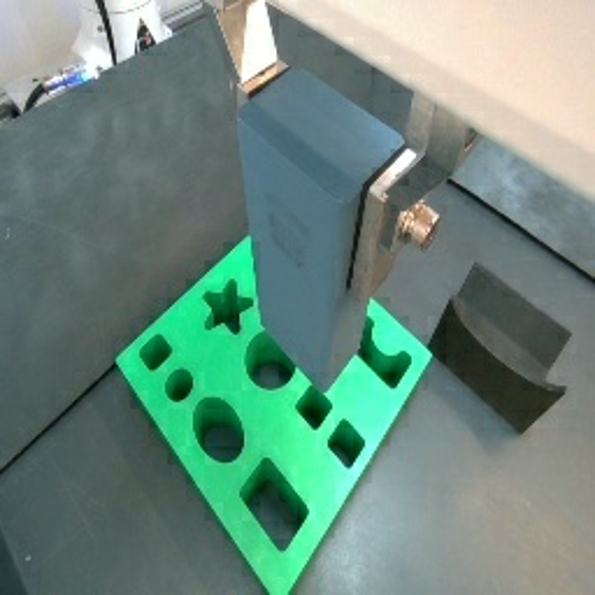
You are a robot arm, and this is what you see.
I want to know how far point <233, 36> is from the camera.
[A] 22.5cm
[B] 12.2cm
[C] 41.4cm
B
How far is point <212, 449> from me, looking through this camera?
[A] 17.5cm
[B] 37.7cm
B
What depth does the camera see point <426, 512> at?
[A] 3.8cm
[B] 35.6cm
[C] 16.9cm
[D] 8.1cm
B
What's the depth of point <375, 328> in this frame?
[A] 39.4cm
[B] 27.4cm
A
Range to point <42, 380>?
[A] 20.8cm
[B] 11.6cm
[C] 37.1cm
C
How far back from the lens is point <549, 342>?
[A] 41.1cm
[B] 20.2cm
A
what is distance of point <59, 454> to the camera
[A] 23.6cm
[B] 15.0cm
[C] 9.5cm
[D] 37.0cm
D
